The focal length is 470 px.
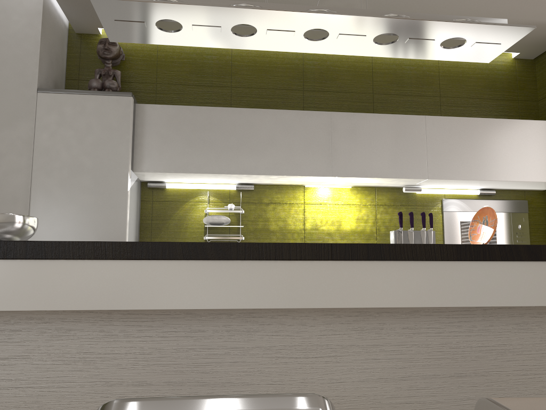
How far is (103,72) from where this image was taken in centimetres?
310

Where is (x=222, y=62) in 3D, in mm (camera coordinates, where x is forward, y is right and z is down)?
(3382, -364, -1020)

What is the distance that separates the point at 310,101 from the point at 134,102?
1241mm

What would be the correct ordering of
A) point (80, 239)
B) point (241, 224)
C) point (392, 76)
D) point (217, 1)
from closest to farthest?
point (217, 1) < point (80, 239) < point (241, 224) < point (392, 76)

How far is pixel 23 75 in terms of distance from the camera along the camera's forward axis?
2739mm

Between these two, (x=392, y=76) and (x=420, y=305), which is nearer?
(x=420, y=305)

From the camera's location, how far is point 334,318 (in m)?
1.63

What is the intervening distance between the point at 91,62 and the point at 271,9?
6.58 feet

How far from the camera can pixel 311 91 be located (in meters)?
3.44

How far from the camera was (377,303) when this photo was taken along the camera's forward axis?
145 cm

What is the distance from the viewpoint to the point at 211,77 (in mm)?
3358

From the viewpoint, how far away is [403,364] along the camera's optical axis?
5.38 ft

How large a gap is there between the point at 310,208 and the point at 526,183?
150 cm

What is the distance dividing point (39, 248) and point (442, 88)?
122 inches

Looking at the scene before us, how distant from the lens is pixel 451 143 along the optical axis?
315 cm

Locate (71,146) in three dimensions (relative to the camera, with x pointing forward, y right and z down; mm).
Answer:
(2722, -1162, -339)

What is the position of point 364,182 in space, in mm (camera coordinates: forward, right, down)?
(3234, 625, -151)

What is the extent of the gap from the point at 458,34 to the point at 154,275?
1.50 metres

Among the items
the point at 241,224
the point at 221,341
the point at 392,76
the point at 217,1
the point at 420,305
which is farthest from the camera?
the point at 392,76

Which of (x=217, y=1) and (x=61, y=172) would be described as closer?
(x=217, y=1)

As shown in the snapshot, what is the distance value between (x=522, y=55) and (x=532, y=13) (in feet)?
2.19

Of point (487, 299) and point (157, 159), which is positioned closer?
point (487, 299)

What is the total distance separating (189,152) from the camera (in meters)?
2.93
